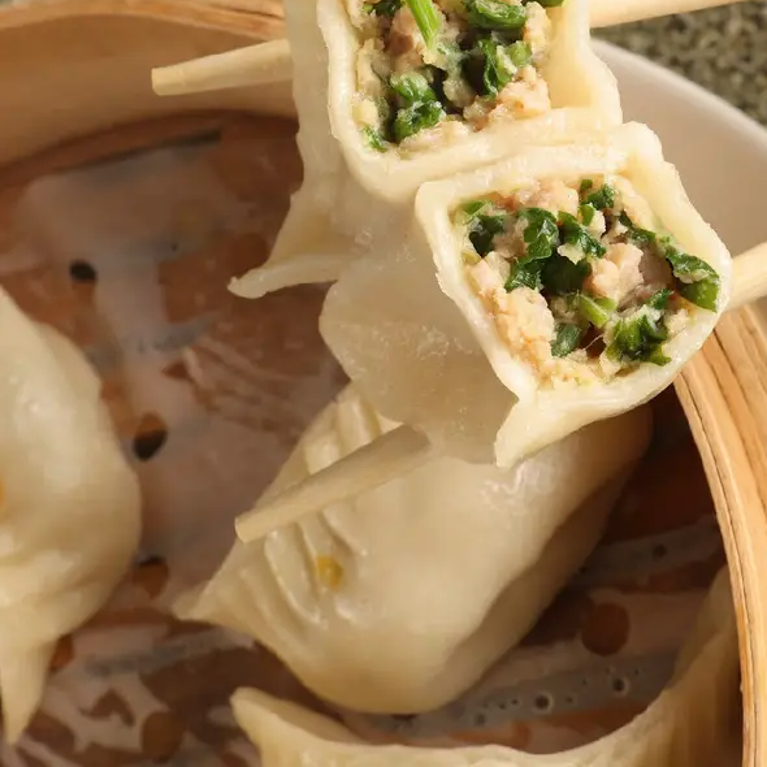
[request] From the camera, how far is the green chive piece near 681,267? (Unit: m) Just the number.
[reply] 0.215
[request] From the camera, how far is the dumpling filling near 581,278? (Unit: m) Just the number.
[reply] 0.216
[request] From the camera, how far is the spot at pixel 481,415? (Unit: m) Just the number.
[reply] 0.231
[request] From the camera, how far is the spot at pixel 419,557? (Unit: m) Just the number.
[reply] 0.312
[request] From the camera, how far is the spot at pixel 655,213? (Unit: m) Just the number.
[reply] 0.220
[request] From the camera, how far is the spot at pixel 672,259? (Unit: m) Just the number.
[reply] 0.216
